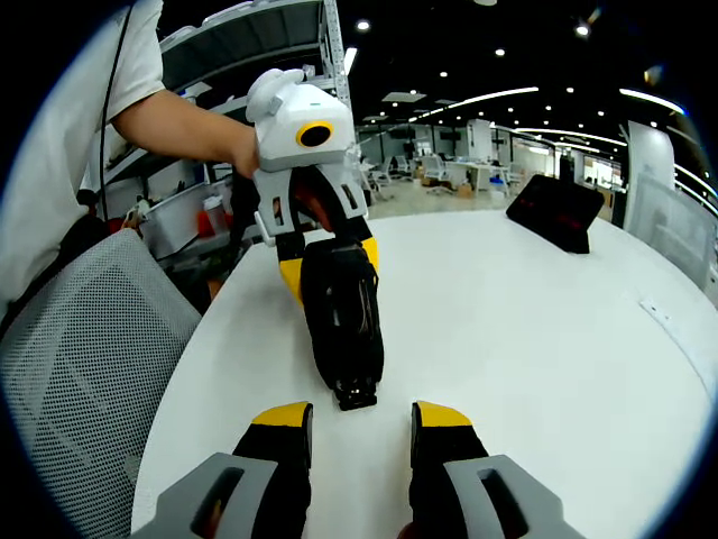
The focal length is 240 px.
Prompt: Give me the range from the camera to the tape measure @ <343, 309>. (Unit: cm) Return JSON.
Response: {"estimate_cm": 13.8}

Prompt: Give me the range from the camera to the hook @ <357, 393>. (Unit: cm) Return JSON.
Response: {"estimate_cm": 13.9}

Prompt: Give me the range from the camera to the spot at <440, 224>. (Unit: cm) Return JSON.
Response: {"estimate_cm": 43.6}

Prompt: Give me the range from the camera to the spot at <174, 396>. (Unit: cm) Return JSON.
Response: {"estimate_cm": 14.3}

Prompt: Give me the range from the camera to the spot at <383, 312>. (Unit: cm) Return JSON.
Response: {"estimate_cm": 22.3}

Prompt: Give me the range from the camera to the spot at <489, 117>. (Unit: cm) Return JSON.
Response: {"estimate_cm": 396.4}

